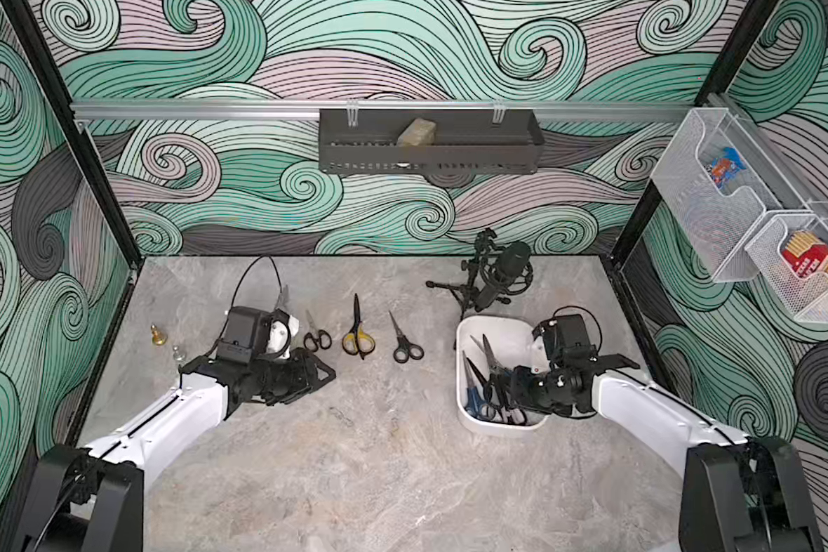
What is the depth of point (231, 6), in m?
0.85
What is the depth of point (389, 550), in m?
0.82
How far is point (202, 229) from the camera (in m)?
1.20
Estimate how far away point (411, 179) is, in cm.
114.3
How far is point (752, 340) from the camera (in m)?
0.87
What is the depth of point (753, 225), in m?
0.73
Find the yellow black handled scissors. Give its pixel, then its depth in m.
(357, 339), 1.070 m
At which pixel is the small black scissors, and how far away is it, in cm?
(314, 338), 108.7 cm
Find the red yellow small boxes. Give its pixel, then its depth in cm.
(808, 253), 67.5 cm
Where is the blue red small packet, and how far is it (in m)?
(722, 169), 0.859 m
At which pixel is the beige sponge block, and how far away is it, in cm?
(419, 132), 93.6 cm
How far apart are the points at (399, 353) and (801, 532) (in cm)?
68.9
